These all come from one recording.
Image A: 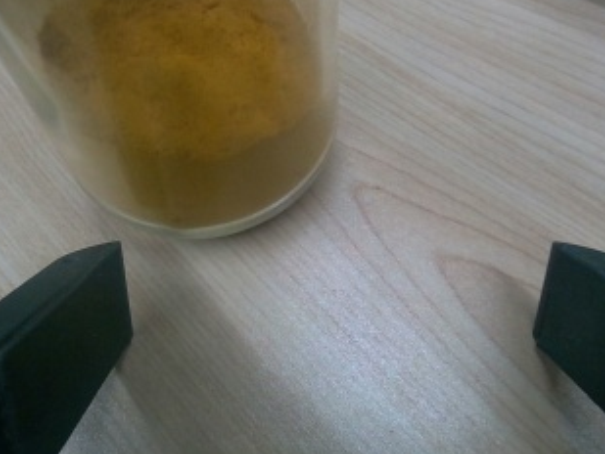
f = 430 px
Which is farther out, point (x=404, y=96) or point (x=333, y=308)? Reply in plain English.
Of point (x=404, y=96) and point (x=333, y=308), the one with the larger depth is point (x=404, y=96).
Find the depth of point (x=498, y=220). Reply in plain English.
From where the picture was taken, point (x=498, y=220) is about 0.124 meters away.
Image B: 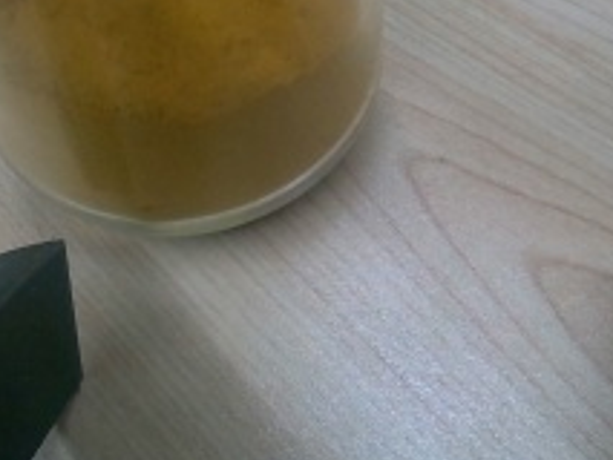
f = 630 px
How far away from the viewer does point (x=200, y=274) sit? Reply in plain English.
The distance from the camera to point (x=200, y=274) is 0.125 meters.
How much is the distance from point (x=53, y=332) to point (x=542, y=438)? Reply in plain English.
As the crow flies, point (x=53, y=332) to point (x=542, y=438) is 0.081 meters.
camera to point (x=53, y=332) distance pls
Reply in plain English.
The camera depth at point (x=53, y=332) is 0.085 meters.
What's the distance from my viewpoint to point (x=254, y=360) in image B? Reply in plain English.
By my estimate, point (x=254, y=360) in image B is 0.118 meters from the camera.
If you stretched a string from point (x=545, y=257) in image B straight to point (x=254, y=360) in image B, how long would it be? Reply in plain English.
As the crow flies, point (x=545, y=257) in image B to point (x=254, y=360) in image B is 0.060 meters.
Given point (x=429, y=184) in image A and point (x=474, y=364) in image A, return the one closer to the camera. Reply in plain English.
In the depth comparison of point (x=429, y=184) in image A and point (x=474, y=364) in image A, the closer one is point (x=474, y=364) in image A.
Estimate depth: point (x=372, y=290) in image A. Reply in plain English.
In camera coordinates, point (x=372, y=290) in image A has a depth of 0.115 meters.
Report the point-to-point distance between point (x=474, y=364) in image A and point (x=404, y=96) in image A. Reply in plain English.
In the real scene, point (x=474, y=364) in image A and point (x=404, y=96) in image A are separated by 0.085 meters, point to point.
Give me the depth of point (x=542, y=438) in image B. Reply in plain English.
The range from the camera to point (x=542, y=438) in image B is 0.107 meters.
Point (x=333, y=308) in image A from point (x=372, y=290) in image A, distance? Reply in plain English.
A straight line from point (x=333, y=308) in image A to point (x=372, y=290) in image A would be 0.012 meters long.
